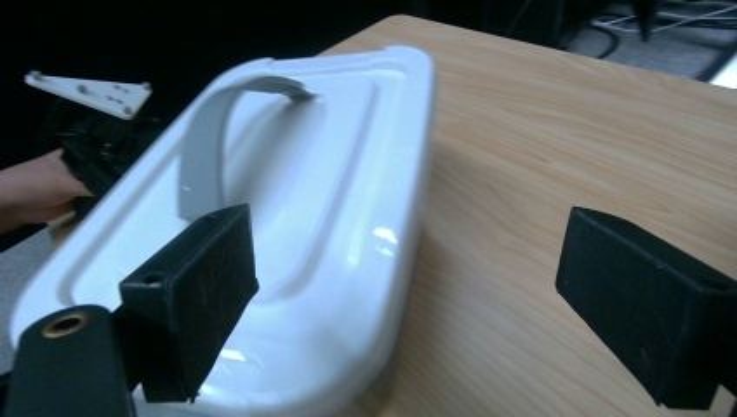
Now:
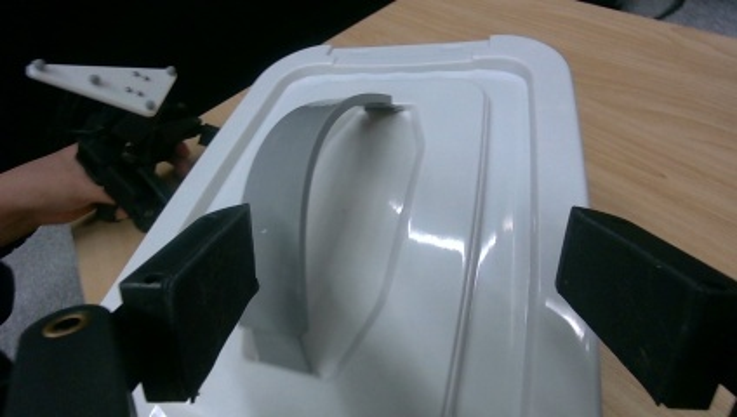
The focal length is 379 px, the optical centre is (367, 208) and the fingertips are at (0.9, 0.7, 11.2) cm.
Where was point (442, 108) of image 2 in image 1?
[343, 93]
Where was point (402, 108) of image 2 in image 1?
[317, 96]
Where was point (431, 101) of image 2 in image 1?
[337, 91]
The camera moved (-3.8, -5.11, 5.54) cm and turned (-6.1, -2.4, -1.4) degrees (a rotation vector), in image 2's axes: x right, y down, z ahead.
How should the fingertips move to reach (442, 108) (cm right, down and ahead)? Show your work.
In image 1: (343, 93)
Lens distortion: small
Corrected for the turn = (343, 93) rotated by (6.1, 2.4, 1.4) degrees = (362, 47)
Parallax in x = 362 - 442 = -80 px
Pixels from centre = 362 - 367 = -5 px
Depth = (focal length * move right - pixels from centre * move ahead) / parallax = (379 * (-3.8) - (-5) * 5.54) / (-80) = (-1440.2 - (-27.7)) / (-80) = -1412.5 / (-80) = 17.7 cm
Right of the camera = (x - centre x) * depth / focal length = (442 - 367) * 17.7 / 379 = 3.5 cm
Down from the camera = (y - centre y) * depth / focal length = (108 - 208) * 17.7 / 379 = -4.7 cm
Offset = (right, down, depth) - fingertips = (3.5, -4.7, 17.7) - (0.9, 0.7, 11.2) = (2.6, -5.4, 6.5) cm
Would the fingertips close on that exact spot? no
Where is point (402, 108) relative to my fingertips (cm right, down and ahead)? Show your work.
In image 1: (317, 96)
Lens distortion: small
Corrected for the turn = (317, 96) rotated by (6.1, 2.4, 1.4) degrees = (335, 50)
Parallax in x = 335 - 402 = -67 px
Pixels from centre = 335 - 367 = -32 px
Depth = (focal length * move right - pixels from centre * move ahead) / parallax = (379 * (-3.8) - (-32) * 5.54) / (-67) = (-1440.2 - (-177.28)) / (-67) = -1262.92 / (-67) = 18.8 cm
Right of the camera = (x - centre x) * depth / focal length = (402 - 367) * 18.8 / 379 = 1.7 cm
Down from the camera = (y - centre y) * depth / focal length = (108 - 208) * 18.8 / 379 = -5.0 cm
Offset = (right, down, depth) - fingertips = (1.7, -5.0, 18.8) - (0.9, 0.7, 11.2) = (0.8, -5.7, 7.6) cm
Would the fingertips close on that exact spot? no
